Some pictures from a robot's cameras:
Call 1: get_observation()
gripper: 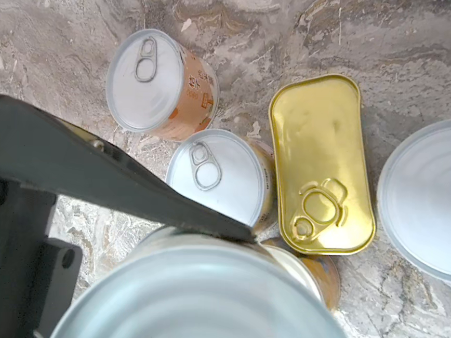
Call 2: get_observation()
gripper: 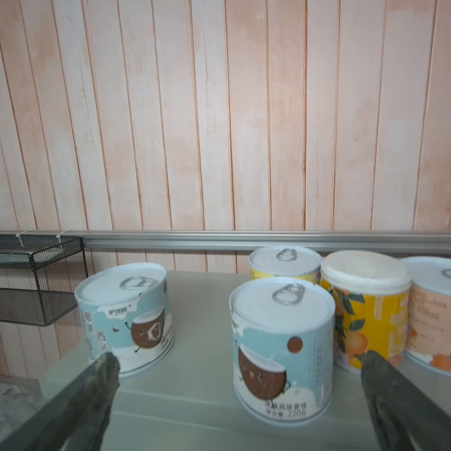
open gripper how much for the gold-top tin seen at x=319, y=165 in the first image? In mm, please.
The estimated width of the gold-top tin seen at x=319, y=165 in the first image is 53 millimeters.

